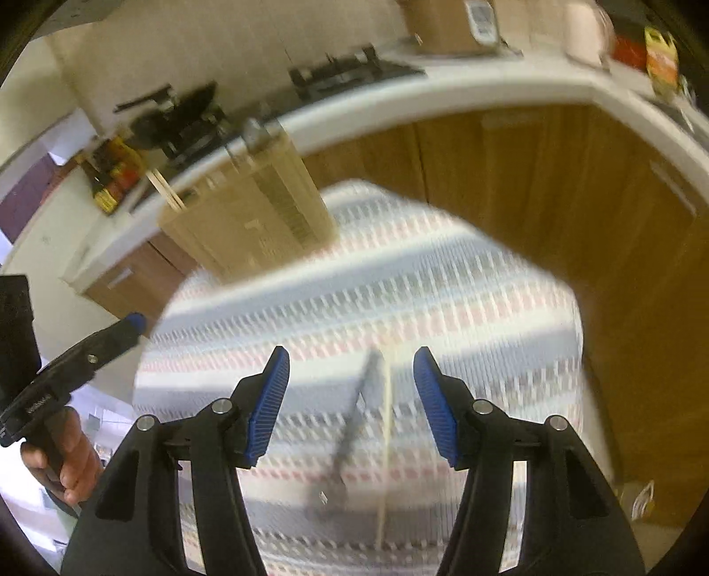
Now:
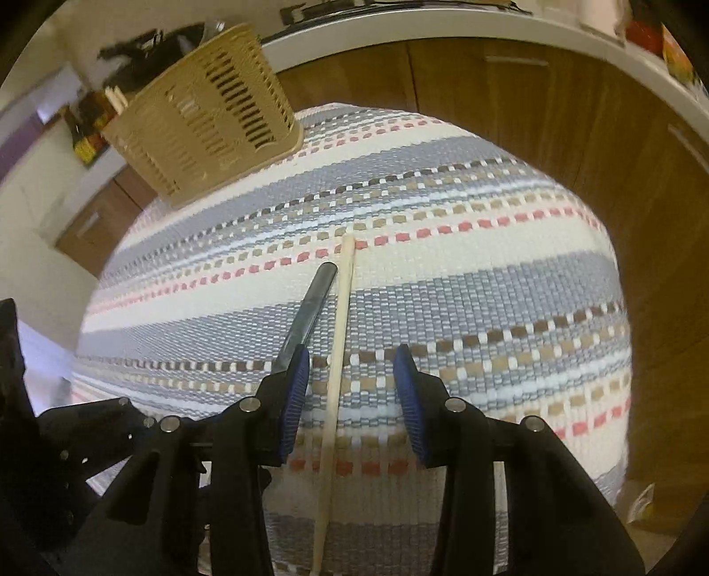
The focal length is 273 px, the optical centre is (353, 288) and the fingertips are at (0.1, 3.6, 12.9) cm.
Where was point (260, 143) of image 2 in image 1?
[302, 237]
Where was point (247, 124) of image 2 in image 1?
[290, 222]
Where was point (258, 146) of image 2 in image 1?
[300, 239]
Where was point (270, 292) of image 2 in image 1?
[328, 374]
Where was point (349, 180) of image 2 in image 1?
[380, 276]
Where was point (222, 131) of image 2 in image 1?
[268, 227]
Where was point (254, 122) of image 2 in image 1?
[296, 220]
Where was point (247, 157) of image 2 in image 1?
[291, 248]
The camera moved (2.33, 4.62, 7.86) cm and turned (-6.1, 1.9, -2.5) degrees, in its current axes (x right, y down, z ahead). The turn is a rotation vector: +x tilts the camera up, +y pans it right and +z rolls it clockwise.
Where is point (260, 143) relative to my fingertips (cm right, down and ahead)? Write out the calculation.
Match in image 1: (302, 237)
Lens distortion: too large to triangulate
Depth by eye ≈ 23.2 cm
Right of the camera ≈ -9.2 cm
Down from the camera ≈ -14.4 cm
Offset = (right, down, depth) − fingertips = (-9.2, -14.4, 23.2) − (0.1, 3.6, 12.9) = (-9.3, -18.0, 10.3) cm
If I closed now, would that point be between the fingertips? no
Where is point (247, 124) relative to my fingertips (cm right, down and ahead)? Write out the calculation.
Match in image 1: (290, 222)
Lens distortion: too large to triangulate
Depth by eye ≈ 21.0 cm
Right of the camera ≈ -10.0 cm
Down from the camera ≈ -15.5 cm
Offset = (right, down, depth) − fingertips = (-10.0, -15.5, 21.0) − (0.1, 3.6, 12.9) = (-10.1, -19.1, 8.1) cm
If I closed now, would that point be between the fingertips? no
